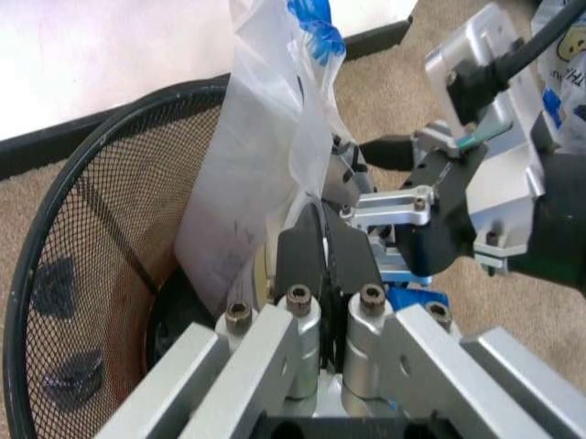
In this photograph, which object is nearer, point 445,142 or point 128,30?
point 445,142

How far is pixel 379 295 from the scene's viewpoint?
88 mm

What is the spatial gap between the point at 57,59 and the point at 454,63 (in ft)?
1.268

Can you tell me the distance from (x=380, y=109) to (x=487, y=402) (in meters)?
0.623

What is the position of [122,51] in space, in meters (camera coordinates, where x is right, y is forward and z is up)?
(-0.202, 0.352, 0.153)

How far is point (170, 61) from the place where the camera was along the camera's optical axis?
1.314 feet

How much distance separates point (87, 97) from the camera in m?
0.372

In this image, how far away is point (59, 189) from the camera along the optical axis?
0.171 meters

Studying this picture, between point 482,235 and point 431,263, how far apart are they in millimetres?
28

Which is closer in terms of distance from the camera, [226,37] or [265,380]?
[265,380]

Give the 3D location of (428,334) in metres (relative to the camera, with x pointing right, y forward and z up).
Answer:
(0.032, 0.070, -0.020)

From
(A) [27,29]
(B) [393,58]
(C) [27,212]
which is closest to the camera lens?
(A) [27,29]

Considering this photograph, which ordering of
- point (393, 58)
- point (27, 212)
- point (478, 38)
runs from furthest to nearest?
point (393, 58)
point (27, 212)
point (478, 38)

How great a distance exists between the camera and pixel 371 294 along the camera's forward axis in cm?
9.1

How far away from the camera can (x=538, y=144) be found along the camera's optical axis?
14.3 centimetres

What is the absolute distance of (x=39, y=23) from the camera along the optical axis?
0.288m

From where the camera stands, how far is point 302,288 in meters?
0.092

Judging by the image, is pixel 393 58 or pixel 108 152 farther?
pixel 393 58

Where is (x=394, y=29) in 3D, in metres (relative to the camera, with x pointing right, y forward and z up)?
(0.226, 0.649, 0.317)

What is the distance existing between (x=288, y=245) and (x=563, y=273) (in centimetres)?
12.7

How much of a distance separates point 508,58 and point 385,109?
1.764 feet

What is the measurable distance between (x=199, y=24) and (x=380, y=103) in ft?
1.295

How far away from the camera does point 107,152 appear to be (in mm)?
193
